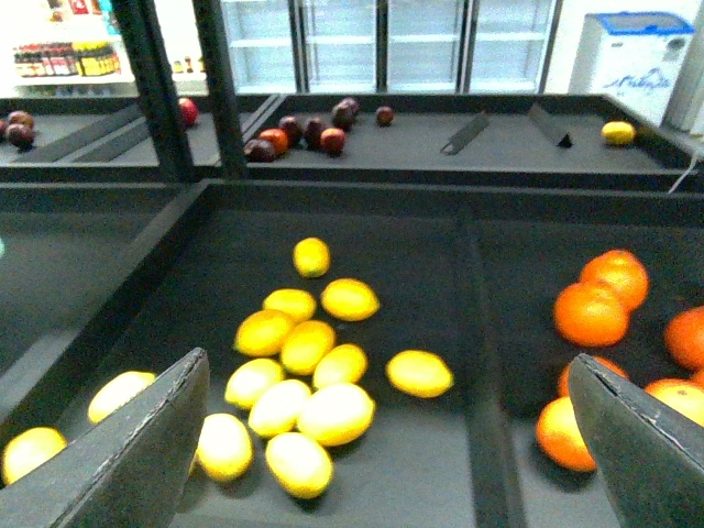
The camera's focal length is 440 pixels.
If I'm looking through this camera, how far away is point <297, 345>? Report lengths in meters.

around 0.591 m

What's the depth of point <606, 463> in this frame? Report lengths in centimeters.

around 8.8 cm

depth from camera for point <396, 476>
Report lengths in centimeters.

around 48.1 cm

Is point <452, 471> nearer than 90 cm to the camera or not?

yes

